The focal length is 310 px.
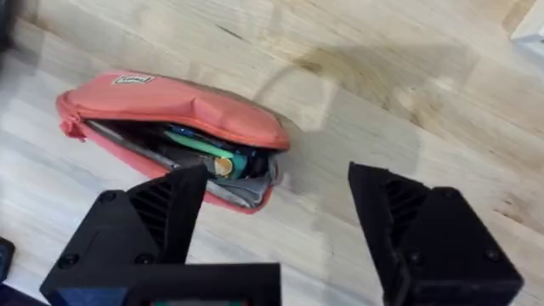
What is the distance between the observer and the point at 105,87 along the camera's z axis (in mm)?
302

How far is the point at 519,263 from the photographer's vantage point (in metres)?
0.364

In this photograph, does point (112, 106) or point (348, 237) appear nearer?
point (112, 106)

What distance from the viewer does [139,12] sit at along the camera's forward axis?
340 millimetres

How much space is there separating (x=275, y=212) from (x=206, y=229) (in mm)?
91

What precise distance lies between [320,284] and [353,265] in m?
0.049

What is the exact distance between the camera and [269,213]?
381 millimetres

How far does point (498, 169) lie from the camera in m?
0.342

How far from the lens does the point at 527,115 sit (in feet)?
1.071

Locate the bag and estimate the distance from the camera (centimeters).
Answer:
[170,101], 27.7 centimeters

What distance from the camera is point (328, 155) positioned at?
0.357 m

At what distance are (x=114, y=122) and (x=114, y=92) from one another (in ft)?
0.096

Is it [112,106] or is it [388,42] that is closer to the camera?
[112,106]

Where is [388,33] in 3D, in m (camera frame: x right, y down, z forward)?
(0.116, -0.119, 0.321)

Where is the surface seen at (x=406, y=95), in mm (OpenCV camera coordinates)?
(141, -57, 334)

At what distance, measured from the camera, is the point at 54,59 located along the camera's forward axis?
362mm

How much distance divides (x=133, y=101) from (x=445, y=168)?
0.331 m

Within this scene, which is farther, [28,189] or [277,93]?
[28,189]
